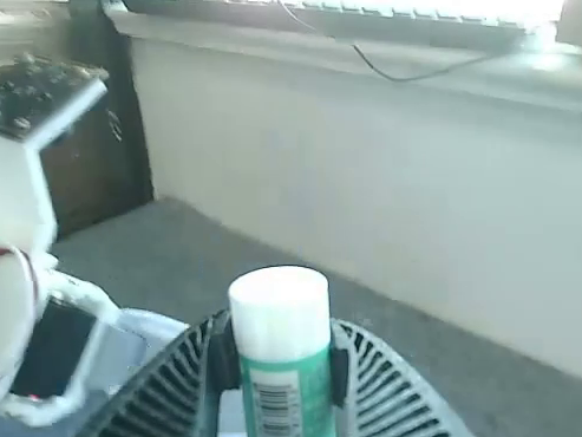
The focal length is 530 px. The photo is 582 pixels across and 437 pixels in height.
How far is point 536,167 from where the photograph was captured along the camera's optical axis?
1.411ft

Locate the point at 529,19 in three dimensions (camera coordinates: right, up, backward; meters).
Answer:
(0.178, 0.149, -0.395)

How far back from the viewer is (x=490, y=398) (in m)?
0.455

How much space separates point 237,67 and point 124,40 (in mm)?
212

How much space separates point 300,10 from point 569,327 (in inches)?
14.56

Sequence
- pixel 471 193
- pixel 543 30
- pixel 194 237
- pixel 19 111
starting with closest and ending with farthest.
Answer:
pixel 19 111, pixel 543 30, pixel 471 193, pixel 194 237

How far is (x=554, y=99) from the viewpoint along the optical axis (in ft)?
1.240

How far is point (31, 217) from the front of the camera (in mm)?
172

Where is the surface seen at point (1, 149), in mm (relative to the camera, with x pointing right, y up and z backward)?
(-86, 21, -164)

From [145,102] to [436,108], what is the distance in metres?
0.427

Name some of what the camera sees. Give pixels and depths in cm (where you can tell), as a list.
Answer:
- thin cable (394, 79)
- plain pale wall (429, 178): 49.8 cm

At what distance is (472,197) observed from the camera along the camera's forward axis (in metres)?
0.477

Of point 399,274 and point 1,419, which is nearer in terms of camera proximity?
point 1,419

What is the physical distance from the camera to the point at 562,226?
43.5cm

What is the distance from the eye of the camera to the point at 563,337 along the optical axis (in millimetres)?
473

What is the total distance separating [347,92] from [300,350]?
17.16 inches

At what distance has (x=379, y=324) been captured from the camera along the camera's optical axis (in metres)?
0.545

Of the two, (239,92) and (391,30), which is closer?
(391,30)
